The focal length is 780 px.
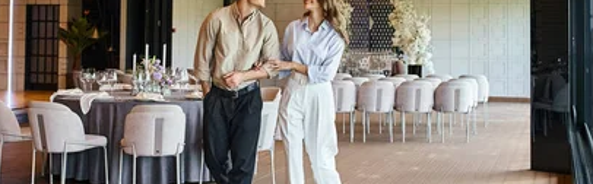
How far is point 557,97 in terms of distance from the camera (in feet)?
25.4

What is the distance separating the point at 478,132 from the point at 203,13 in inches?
314

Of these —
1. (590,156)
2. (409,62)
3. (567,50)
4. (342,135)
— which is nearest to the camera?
(590,156)

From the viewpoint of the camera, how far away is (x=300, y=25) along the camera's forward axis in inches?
180

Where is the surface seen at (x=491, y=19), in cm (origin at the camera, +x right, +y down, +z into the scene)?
(503, -187, 2040)

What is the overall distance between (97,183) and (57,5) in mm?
13947

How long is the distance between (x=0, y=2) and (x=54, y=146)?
576 inches

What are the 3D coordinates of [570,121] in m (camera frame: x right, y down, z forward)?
(2.66, 0.29, 7.69)

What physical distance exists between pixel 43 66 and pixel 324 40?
17.7 meters

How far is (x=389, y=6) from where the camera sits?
789 inches

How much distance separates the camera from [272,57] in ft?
14.9

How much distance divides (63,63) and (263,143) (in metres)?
13.3

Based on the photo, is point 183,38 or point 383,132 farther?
point 183,38

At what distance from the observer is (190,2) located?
1715cm

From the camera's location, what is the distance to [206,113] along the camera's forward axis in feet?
14.5

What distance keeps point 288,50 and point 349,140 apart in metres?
6.14

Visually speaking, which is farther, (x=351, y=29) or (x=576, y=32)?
(x=351, y=29)

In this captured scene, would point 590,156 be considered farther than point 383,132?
No

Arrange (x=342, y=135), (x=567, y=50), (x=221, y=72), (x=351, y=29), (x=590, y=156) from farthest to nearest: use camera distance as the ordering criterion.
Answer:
(x=351, y=29) → (x=342, y=135) → (x=567, y=50) → (x=590, y=156) → (x=221, y=72)

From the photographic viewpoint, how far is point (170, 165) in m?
6.36

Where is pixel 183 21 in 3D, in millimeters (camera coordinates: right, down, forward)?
(-2459, -1539, 16836)

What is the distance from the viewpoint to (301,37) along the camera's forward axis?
178 inches

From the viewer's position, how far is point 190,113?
635 centimetres
